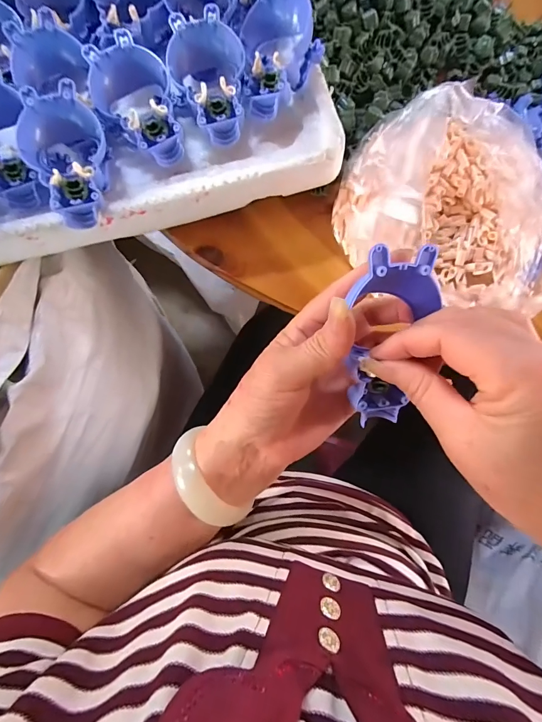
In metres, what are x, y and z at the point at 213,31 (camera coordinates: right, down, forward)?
(-0.046, -0.266, 0.289)

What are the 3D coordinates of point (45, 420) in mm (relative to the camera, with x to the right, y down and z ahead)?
(-190, 50, 302)

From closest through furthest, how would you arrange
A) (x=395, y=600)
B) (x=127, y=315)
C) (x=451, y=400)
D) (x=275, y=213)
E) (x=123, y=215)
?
(x=451, y=400), (x=395, y=600), (x=123, y=215), (x=275, y=213), (x=127, y=315)

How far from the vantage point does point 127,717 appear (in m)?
0.15

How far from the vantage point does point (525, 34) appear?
38.3 cm

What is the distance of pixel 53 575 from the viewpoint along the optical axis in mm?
247

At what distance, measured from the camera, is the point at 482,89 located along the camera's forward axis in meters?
0.38

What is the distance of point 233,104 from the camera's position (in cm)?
27.9

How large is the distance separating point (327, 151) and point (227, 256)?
0.402ft

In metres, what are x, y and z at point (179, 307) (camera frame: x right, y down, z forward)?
(-0.274, -0.161, 1.075)

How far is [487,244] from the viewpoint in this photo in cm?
33.2

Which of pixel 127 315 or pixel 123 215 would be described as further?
pixel 127 315

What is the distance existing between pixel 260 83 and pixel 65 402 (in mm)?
315

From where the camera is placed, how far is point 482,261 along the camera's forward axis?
334 millimetres

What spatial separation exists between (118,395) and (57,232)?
18.2 centimetres

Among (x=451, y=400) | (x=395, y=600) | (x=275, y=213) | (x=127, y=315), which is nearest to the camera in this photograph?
(x=451, y=400)

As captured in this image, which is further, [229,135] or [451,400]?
[229,135]

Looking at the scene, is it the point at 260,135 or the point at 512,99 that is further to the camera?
the point at 512,99

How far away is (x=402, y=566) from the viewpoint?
12.28 inches

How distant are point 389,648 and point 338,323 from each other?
172 mm

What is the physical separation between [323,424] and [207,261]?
0.672 feet

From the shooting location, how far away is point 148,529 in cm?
23.1

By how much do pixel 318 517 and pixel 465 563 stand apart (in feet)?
0.87
